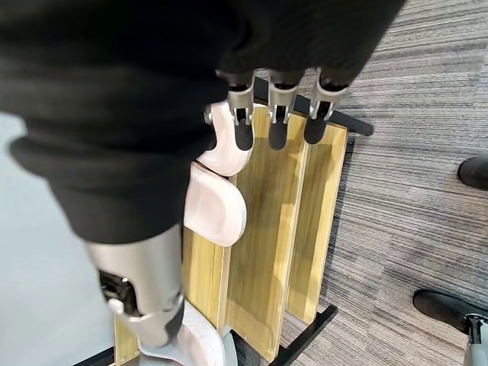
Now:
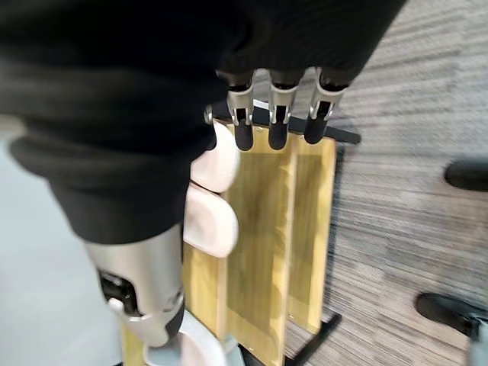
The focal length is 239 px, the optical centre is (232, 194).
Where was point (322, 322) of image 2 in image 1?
[317, 313]
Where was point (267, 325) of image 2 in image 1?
[264, 315]
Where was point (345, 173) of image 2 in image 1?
[353, 165]
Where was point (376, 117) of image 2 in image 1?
[391, 108]
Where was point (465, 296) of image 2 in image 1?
[466, 295]
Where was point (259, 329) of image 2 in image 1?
[256, 319]
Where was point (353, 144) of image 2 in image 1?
[364, 135]
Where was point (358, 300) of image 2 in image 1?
[356, 293]
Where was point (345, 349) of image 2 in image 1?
[338, 340]
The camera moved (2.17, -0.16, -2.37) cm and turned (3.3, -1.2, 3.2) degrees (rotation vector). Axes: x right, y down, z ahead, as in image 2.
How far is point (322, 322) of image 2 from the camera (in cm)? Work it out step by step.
Same point in image 1: (317, 313)
Lens distortion: small
Without the rotation = (317, 313) rotated by (-3.3, 1.2, -3.2) degrees = (333, 326)
Parallax in x = 333 - 322 = 11 px
Pixels from centre = 333 - 232 = 101 px
Depth = (focal length * move right - pixels from centre * move ahead) / parallax = (239 * 2.17 - 101 * (-2.37)) / 11 = (518.63 - (-239.37)) / 11 = 758 / 11 = 68.9 cm
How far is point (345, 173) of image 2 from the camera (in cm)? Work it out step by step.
Same point in image 1: (353, 165)
Lens distortion: small
Without the rotation = (353, 165) rotated by (-3.3, 1.2, -3.2) degrees = (357, 172)
Parallax in x = 357 - 345 = 12 px
Pixels from centre = 357 - 232 = 125 px
Depth = (focal length * move right - pixels from centre * move ahead) / parallax = (239 * 2.17 - 125 * (-2.37)) / 12 = (518.63 - (-296.25)) / 12 = 814.88 / 12 = 67.9 cm
